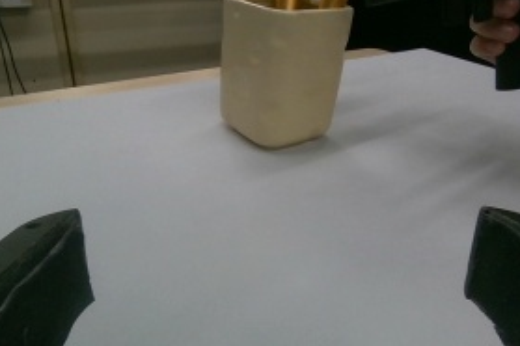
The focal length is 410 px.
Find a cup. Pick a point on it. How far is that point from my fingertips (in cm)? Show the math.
Where the fingertips would meet: pixel (273, 220), depth ~ 11.2 cm
Cup: pixel (282, 49), depth ~ 28.3 cm
Forward = object depth - fingertip depth = 28.3 - 11.2 = 17.1 cm
Right of the fingertips ~ 2.2 cm
Down from the fingertips ~ -11.0 cm
Total distance = sqrt(forward**2 + right**2 + down**2) = sqrt(17.1**2 + 2.2**2 + (-11.0)**2) = 20.5 cm
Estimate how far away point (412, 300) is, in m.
0.205
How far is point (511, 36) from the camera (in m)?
0.290
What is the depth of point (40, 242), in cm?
7.4
